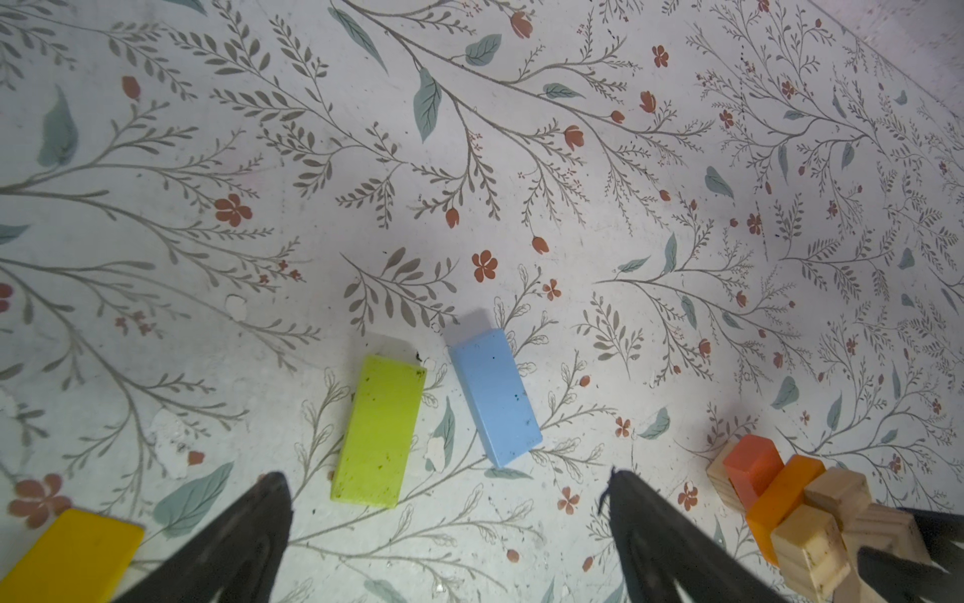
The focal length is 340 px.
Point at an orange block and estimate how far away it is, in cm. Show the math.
Pixel: (781, 499)
Endpoints: (758, 547), (803, 456)
Span in the image = √((803 − 758)² + (547 − 456)²) = 102 px
Physical span ≈ 6.0 cm
Depth = focal length × physical span ÷ span in the image = 340 × 6.0 ÷ 102 = 20.0 cm
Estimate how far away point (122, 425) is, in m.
0.139
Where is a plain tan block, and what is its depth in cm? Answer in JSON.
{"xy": [838, 493], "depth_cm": 18.2}
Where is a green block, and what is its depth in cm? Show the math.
Pixel: (369, 474)
Endpoints: (348, 426), (411, 441)
Span in the image = √((411 − 348)² + (441 − 426)²) = 65 px
Physical span ≈ 2.9 cm
Depth = focal length × physical span ÷ span in the image = 340 × 2.9 ÷ 65 = 15.2 cm
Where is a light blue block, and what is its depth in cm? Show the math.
Pixel: (483, 361)
Endpoints: (474, 337), (518, 456)
Span in the image = √((518 − 474)² + (456 − 337)²) = 127 px
Physical span ≈ 6.2 cm
Depth = focal length × physical span ÷ span in the image = 340 × 6.2 ÷ 127 = 16.6 cm
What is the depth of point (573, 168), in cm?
22.1
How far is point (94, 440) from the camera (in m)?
0.136
